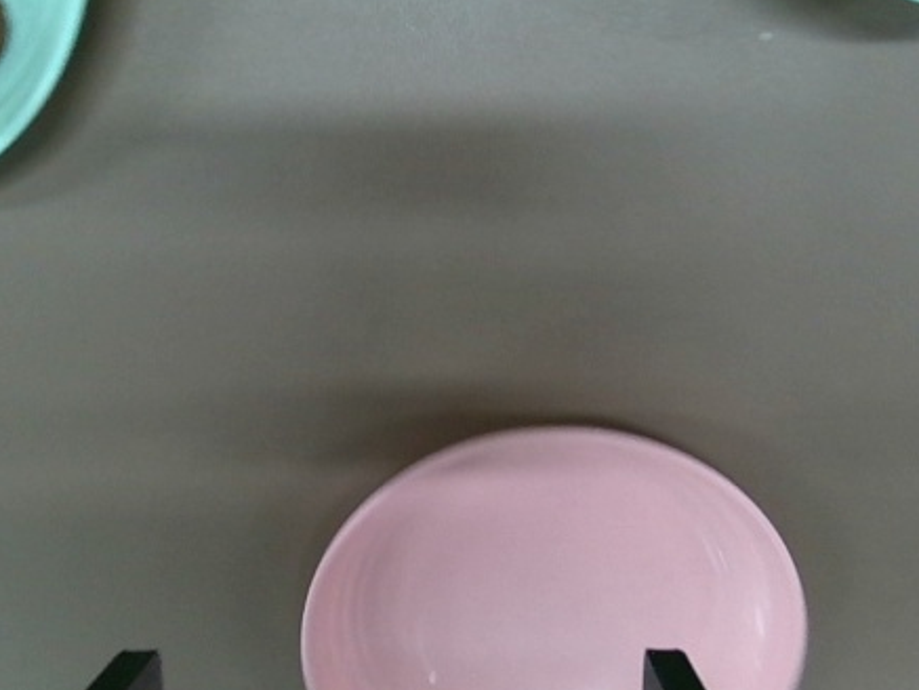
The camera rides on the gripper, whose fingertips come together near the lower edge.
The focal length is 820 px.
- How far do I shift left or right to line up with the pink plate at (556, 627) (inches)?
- 2.0 in to the right, approximately.
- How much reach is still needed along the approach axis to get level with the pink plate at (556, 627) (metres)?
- Something like 0.172 m.
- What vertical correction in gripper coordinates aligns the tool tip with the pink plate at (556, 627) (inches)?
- Go 2.6 in down.
